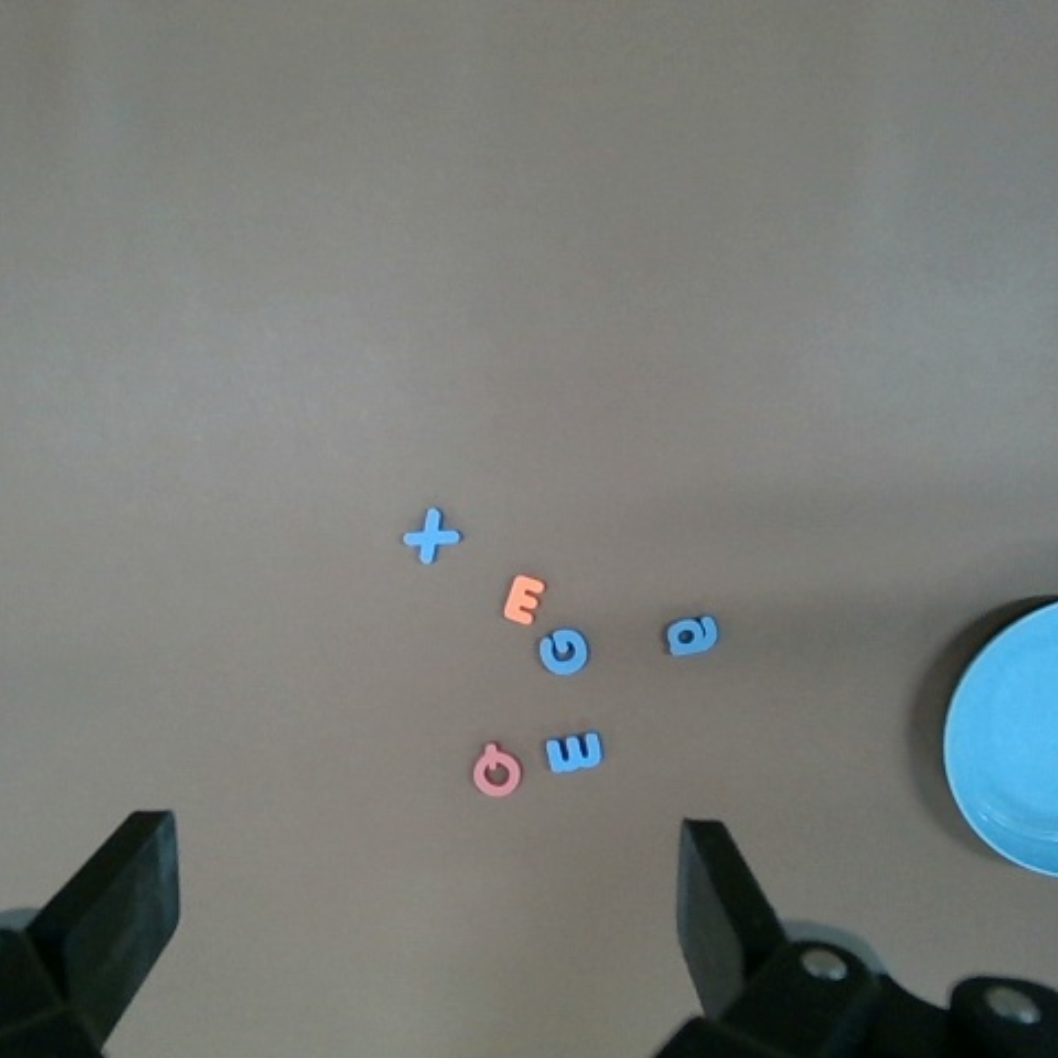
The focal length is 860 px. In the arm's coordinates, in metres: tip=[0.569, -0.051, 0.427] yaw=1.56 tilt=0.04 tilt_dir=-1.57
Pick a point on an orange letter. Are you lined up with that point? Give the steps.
Orange letter: at (523, 600)
Going straight down, the gripper lands at: (493, 572)
Gap right in the picture ≈ 0.021 m
Gap up in the picture ≈ -0.020 m
Picture right, in the arm's axes = (cos(yaw), sin(yaw)) = (cos(1.56), sin(1.56)) = (0.011, 1.000)
Picture up, in the arm's axes = (-sin(yaw), cos(yaw)) = (-1.000, 0.011)
Move = gap right * picture right + gap up * picture up = 0.021 * (0.011, 1.000) + (-0.020) * (-1.000, 0.011) = (0.020, 0.021) m
New position = tip + move = (0.569, -0.051) + (0.020, 0.021) = (0.589, -0.030) m
Distance to move = sqrt(0.020^2 + 0.021^2) = 0.029 m
Lined up (within 0.02 m)? 0.029 >= 0.02, so no
